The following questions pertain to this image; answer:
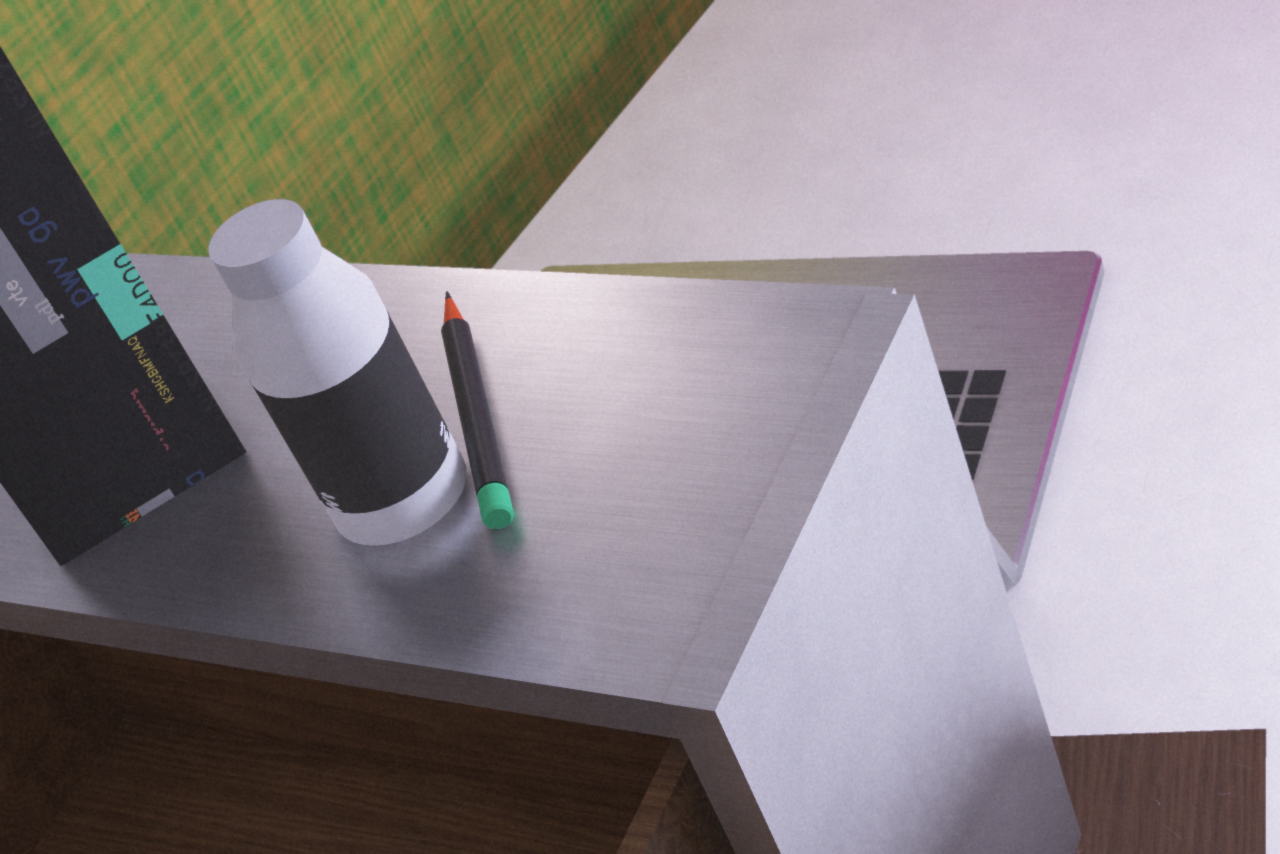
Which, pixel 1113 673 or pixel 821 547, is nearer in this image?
pixel 821 547

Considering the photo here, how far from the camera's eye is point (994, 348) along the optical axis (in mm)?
1097

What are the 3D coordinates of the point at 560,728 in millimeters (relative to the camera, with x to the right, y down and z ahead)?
(-27, 102, 746)

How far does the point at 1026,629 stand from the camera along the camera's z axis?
0.98 meters

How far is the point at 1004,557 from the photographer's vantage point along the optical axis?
0.97m

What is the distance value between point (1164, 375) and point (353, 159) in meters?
0.56

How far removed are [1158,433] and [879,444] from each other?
0.39 metres

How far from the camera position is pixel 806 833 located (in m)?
0.66

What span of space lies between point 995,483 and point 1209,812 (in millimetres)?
206

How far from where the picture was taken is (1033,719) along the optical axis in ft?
2.73

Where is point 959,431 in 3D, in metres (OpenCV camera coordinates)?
(0.153, 0.002, 1.062)

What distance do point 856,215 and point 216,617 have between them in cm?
61.4

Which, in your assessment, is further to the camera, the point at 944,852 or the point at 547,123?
the point at 547,123

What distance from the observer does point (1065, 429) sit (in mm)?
1059

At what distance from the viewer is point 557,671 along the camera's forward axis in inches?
25.00

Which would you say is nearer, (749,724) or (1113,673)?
(749,724)

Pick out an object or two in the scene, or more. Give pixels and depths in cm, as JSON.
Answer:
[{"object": "pen", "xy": [475, 420], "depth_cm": 71.3}]

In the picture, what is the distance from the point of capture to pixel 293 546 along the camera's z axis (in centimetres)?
71.2
